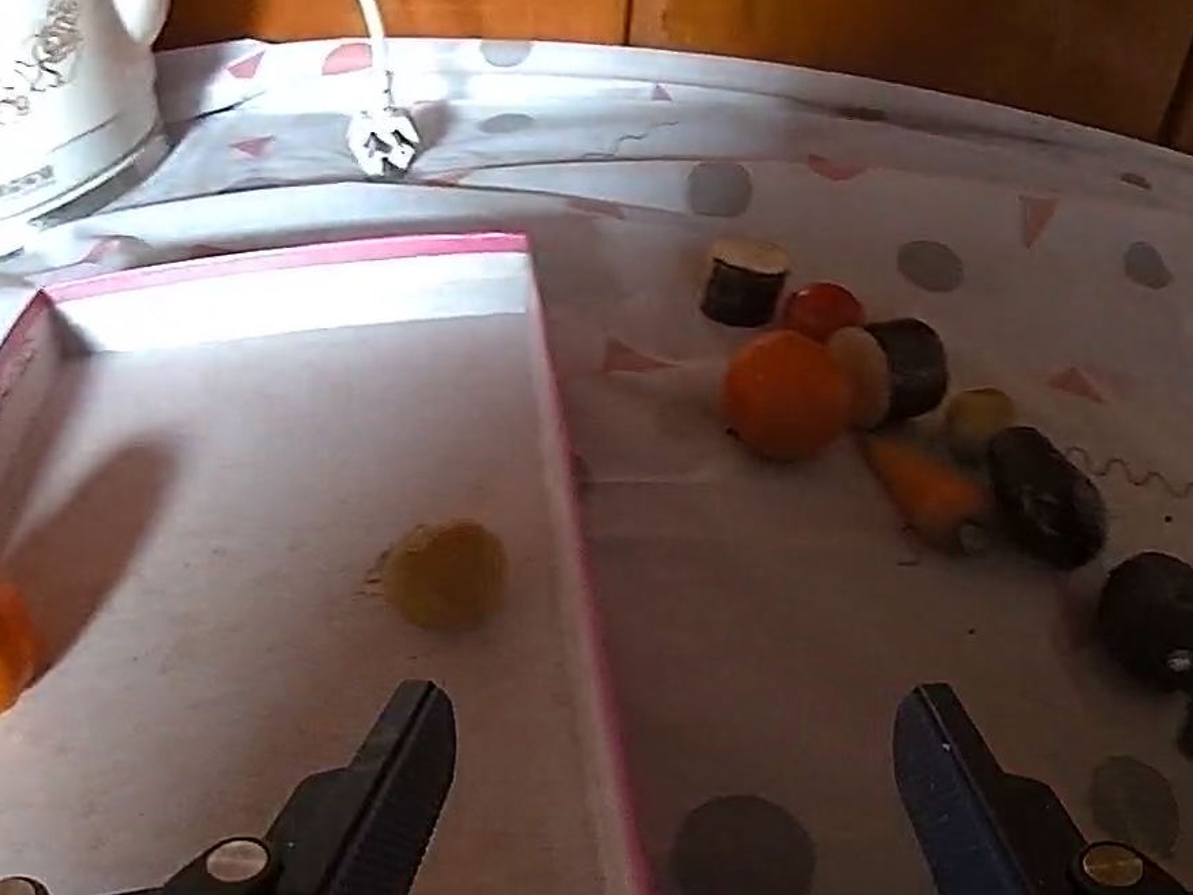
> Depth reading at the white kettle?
27.9 centimeters
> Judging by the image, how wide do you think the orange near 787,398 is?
3.8 centimeters
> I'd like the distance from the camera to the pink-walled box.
22.5 centimeters
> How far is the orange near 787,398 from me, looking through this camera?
24.0 centimeters
